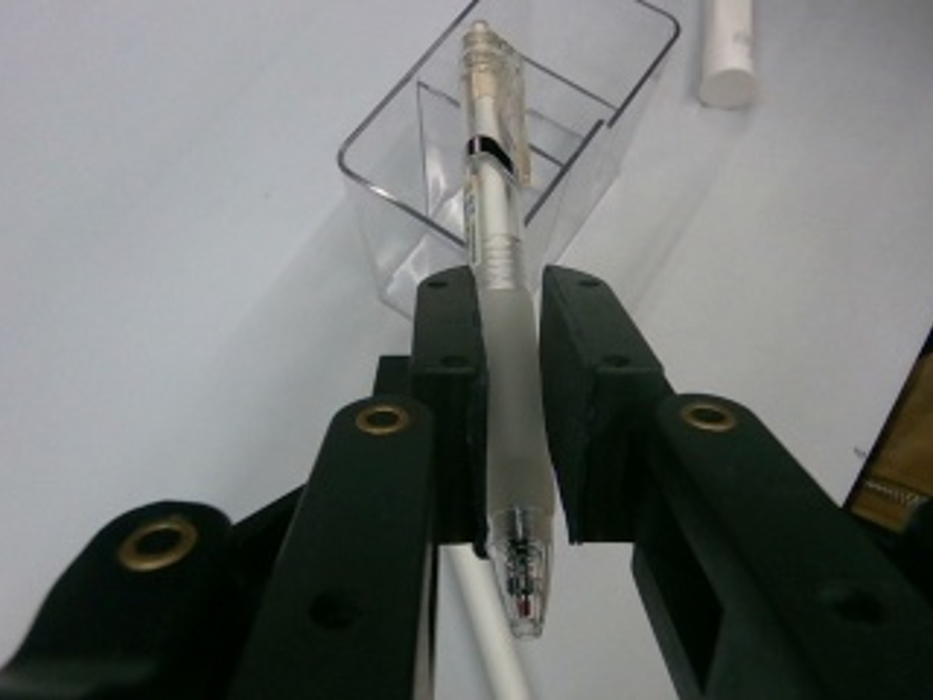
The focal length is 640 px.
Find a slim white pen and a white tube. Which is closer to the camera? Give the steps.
Slim white pen: at (517, 541), depth ≈ 9.8 cm
White tube: at (727, 65), depth ≈ 30.1 cm
Comparison: 9.8 < 30.1
Closer to the camera: slim white pen
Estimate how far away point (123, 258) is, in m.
0.297
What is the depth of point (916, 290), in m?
0.292
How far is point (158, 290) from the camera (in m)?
0.292
